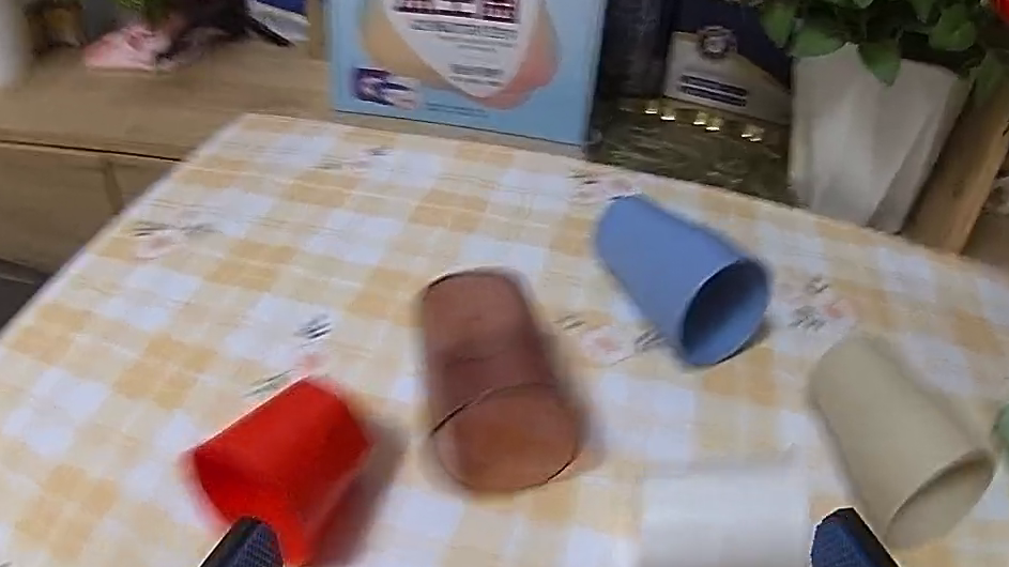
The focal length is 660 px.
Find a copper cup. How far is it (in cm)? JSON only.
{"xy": [503, 411], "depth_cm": 26.4}
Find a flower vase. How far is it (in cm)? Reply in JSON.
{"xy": [866, 140], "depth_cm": 48.7}
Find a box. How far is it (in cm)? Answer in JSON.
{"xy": [468, 10], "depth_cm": 55.4}
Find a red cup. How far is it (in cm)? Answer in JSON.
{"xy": [283, 469], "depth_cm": 23.2}
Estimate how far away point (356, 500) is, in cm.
28.4
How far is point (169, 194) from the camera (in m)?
0.45
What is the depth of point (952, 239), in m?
0.50
